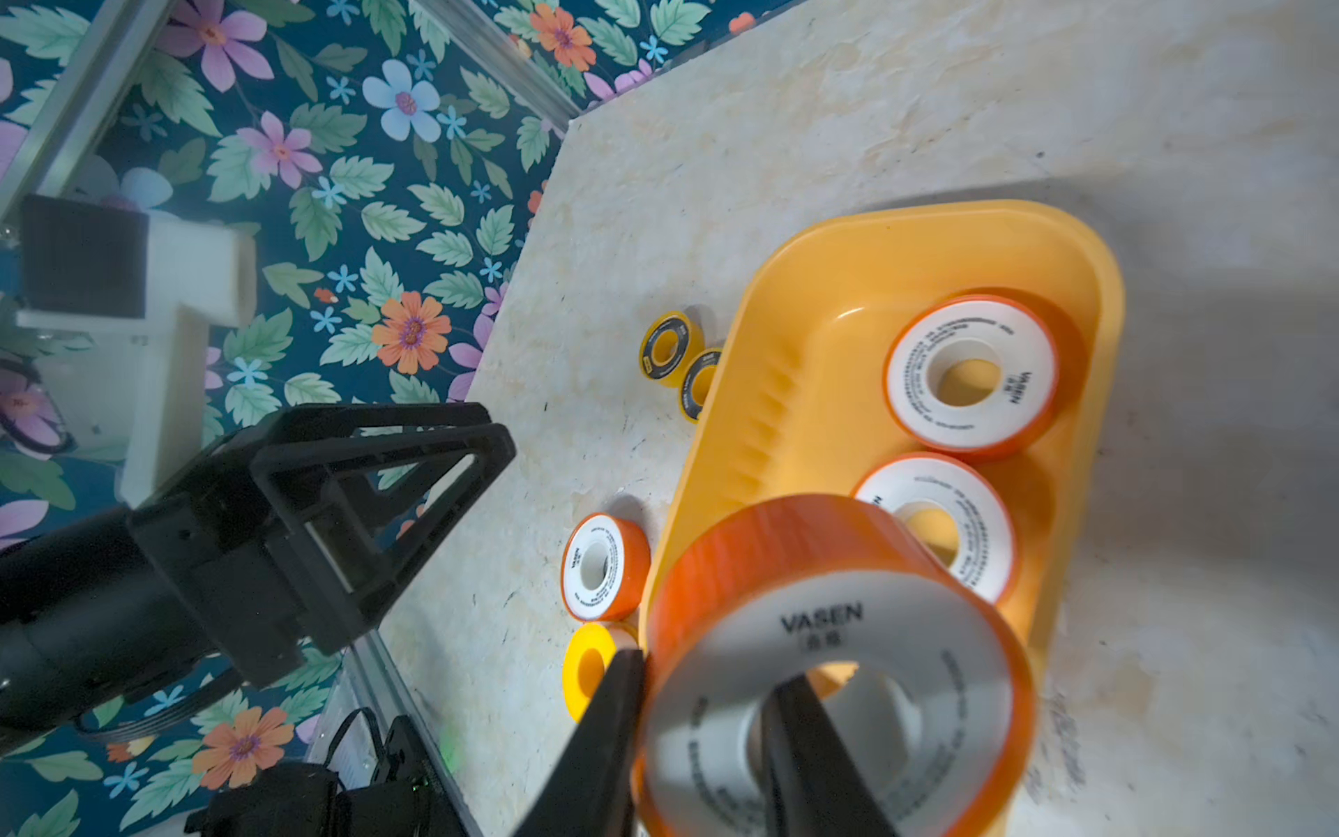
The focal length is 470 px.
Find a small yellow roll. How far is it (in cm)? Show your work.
Pixel: (593, 646)
Edges: (563, 695), (617, 625)
Apparent size = sqrt((617 - 563)^2 + (695 - 625)^2) = 88 px
Real size ≈ 5.6 cm
Depth = focal length * real size / apparent size = 470 * 5.6 / 88 = 29.9 cm
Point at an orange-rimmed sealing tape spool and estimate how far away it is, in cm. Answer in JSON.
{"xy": [607, 556], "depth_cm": 34.5}
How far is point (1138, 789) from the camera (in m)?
0.162
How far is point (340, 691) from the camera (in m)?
0.593
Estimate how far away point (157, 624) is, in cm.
14.0
